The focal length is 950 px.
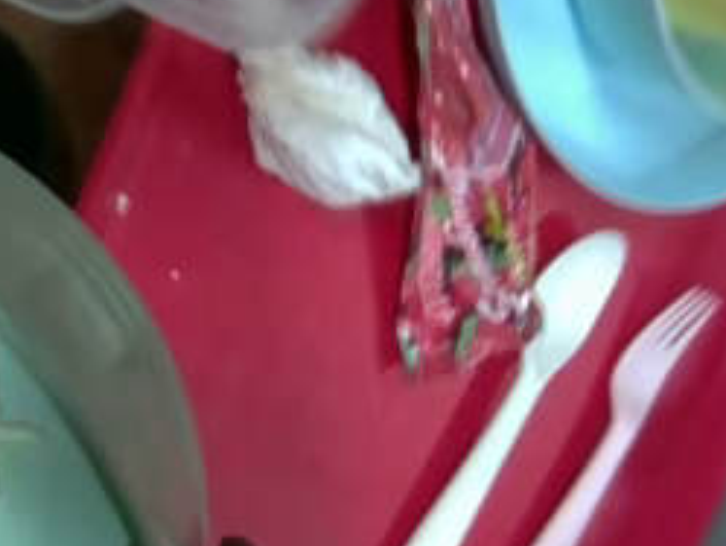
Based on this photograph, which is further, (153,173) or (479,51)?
(479,51)

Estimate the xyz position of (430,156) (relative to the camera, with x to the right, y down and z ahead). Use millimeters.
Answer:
(20, -37, 304)

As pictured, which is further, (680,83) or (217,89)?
(680,83)

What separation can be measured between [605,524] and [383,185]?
201 millimetres

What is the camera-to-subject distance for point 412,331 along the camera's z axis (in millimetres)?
317

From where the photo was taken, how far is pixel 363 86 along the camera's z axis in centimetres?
26.7

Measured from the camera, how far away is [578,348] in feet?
1.213

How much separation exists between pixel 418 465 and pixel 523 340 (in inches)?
2.25

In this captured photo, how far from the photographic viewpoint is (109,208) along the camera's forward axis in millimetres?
255

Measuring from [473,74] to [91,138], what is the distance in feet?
0.397

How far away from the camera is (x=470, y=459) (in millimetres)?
344

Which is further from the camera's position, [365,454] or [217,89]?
[365,454]

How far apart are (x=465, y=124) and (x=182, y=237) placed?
9.7 centimetres

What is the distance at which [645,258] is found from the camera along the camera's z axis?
375 mm

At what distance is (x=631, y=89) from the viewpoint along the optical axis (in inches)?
13.20

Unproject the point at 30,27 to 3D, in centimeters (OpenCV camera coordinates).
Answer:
(-8.6, -6.4, 23.3)

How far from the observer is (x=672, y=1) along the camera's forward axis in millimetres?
301
